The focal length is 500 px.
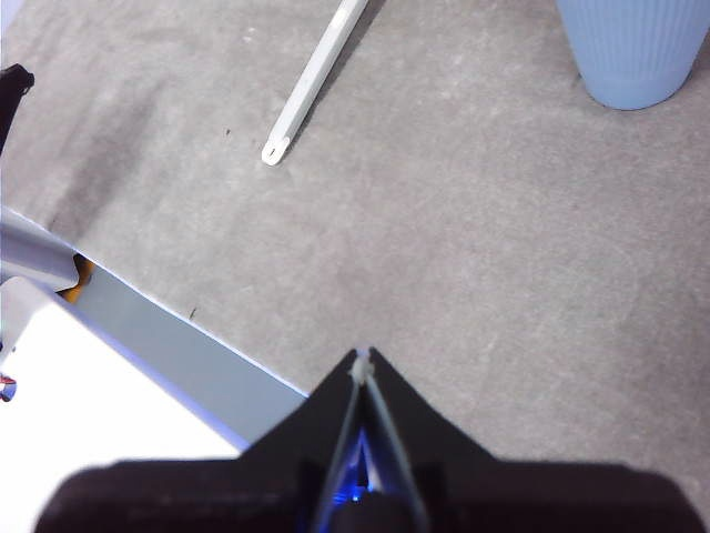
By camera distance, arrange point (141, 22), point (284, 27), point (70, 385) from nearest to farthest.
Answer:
point (70, 385)
point (284, 27)
point (141, 22)

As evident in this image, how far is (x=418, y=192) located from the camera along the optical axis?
33.0cm

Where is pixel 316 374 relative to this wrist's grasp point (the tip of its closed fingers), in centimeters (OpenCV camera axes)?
(-3.0, 4.5, 18.9)

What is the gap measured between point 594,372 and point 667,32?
16.1 centimetres

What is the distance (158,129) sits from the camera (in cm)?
47.0

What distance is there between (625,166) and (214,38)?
0.381 m

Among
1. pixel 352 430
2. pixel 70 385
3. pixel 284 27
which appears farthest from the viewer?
pixel 284 27

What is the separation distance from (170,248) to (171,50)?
8.57 inches

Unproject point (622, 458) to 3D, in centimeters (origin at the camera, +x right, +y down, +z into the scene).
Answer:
(12.4, 9.2, 24.0)

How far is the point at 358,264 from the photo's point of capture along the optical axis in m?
0.333

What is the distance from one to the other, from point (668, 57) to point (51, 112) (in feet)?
1.961

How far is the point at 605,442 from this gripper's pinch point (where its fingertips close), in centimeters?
17.3

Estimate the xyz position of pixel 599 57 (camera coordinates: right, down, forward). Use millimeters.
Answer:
(113, -100, 242)

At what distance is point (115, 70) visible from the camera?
0.531 m

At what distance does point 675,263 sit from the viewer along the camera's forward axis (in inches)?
10.03

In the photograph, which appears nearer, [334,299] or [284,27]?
[334,299]

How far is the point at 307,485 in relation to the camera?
0.062 meters

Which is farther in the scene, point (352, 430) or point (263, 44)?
point (263, 44)

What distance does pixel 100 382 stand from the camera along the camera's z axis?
39.8 cm

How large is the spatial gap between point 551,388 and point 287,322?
0.173 m

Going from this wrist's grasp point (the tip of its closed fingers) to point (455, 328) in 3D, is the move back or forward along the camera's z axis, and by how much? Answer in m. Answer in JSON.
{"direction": "forward", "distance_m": 0.160}

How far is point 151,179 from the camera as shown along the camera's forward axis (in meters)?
0.452

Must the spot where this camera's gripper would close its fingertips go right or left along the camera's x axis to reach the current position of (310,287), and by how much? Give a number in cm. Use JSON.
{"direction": "left", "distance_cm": 3.7}

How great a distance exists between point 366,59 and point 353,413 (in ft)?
1.108

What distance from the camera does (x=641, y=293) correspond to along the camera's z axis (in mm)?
257

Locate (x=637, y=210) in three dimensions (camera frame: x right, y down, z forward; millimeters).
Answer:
(147, -29, 270)

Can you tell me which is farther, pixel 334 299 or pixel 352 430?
pixel 334 299
